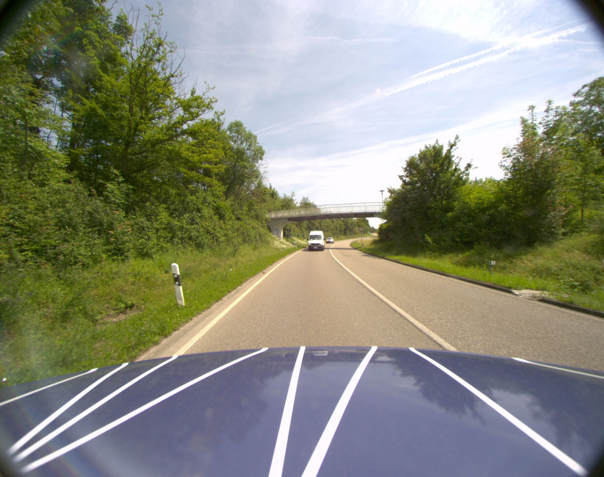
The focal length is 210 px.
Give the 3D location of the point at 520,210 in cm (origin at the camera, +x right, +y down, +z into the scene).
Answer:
(1212, -167, 1183)

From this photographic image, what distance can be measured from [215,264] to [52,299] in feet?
20.3

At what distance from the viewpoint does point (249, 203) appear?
2239 centimetres

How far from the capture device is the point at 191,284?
774 centimetres

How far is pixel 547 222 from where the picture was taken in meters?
9.14

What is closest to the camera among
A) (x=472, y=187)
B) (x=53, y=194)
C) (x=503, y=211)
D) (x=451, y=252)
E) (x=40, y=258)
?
(x=40, y=258)

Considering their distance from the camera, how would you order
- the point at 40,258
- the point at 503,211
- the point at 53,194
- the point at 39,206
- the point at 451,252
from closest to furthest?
1. the point at 40,258
2. the point at 39,206
3. the point at 53,194
4. the point at 503,211
5. the point at 451,252

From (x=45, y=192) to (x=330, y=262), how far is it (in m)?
12.5

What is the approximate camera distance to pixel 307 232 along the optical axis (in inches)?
2461

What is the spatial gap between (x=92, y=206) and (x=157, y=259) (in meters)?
2.68

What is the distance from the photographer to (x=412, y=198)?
20.7 metres

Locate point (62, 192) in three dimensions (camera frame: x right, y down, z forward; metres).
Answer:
(-7.47, -1.49, 6.58)

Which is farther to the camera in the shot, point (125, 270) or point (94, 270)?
point (125, 270)

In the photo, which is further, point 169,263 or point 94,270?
point 169,263

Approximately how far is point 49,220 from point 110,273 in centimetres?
186

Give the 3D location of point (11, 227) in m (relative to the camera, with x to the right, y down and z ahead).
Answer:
(-6.34, -0.28, 4.60)

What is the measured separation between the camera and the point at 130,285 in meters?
6.22

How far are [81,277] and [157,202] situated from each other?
5.82m

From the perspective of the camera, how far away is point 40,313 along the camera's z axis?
13.1ft

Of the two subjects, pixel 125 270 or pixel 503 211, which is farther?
pixel 503 211

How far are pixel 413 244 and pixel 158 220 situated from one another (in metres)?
20.1

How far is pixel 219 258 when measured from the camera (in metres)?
12.3

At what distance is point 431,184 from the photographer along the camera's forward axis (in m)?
18.9
